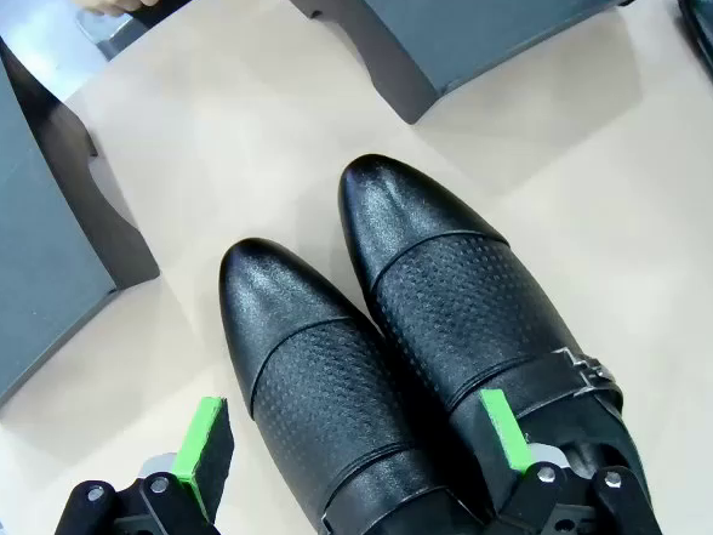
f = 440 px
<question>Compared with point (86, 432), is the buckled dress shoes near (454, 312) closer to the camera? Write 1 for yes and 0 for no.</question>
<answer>1</answer>
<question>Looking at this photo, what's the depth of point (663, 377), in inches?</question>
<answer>9.0 inches.</answer>
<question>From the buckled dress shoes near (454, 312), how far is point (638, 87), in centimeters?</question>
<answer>23.6 centimeters.</answer>
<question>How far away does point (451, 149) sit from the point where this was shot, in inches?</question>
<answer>10.4 inches.</answer>
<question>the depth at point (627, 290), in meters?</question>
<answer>0.240 meters.</answer>
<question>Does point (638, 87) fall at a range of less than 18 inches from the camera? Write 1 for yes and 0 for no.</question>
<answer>1</answer>
